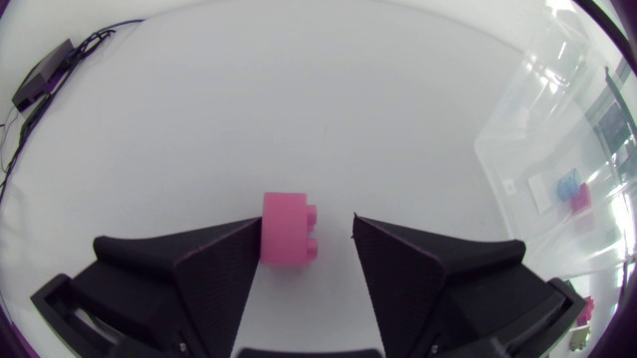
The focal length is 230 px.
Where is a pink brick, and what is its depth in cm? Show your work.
Location: (287, 229)
Edge pixels: (288, 193), (288, 266)
Apparent size = 266 - 193 = 73 px
Actual size ≈ 3.2 cm
Distance = focal length × actual size / apparent size = 230 × 3.2 / 73 = 10.1 cm
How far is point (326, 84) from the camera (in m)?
0.18
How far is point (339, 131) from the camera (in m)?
0.16
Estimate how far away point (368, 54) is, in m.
0.21
